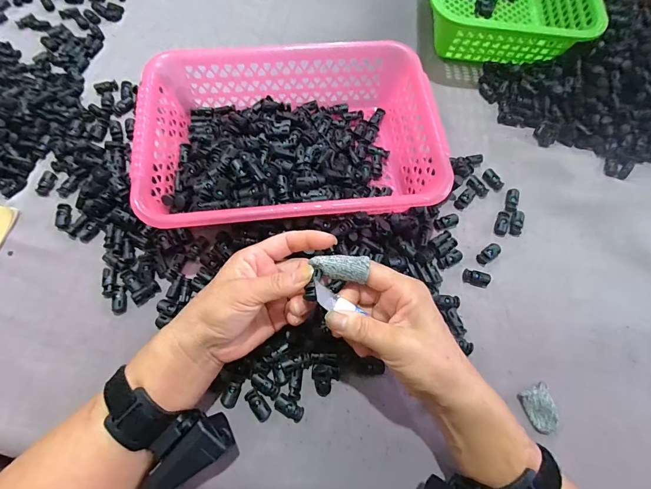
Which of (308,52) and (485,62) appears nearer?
(308,52)

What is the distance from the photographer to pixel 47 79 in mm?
468

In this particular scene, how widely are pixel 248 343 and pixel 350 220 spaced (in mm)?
163

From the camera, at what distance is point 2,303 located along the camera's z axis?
1.162 ft

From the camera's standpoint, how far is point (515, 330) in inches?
14.72

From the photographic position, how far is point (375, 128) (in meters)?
0.45

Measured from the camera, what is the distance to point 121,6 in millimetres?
554

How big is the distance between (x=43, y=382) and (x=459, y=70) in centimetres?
62.4

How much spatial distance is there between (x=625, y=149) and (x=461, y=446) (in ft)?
1.44

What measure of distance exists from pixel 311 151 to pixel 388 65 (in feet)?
0.48

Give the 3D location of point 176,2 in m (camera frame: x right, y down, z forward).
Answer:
(-0.228, -0.371, 0.543)

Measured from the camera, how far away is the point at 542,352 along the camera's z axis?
0.37 metres

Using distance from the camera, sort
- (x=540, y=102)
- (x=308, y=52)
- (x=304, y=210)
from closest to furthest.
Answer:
(x=304, y=210) < (x=308, y=52) < (x=540, y=102)

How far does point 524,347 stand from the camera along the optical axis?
368mm

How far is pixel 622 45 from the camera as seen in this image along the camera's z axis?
18.08 inches

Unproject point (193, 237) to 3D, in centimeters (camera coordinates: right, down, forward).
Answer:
(-14.5, -0.8, 39.1)

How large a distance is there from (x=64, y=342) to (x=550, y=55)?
2.243ft

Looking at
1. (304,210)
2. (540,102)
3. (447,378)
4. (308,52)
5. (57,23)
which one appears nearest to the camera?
(447,378)

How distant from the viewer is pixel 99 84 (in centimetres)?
46.1

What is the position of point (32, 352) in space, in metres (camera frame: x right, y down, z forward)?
(-0.282, 0.104, 0.341)

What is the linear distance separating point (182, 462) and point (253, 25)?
0.55 m

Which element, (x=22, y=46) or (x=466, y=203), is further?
(x=22, y=46)

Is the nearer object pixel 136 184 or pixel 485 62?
pixel 136 184
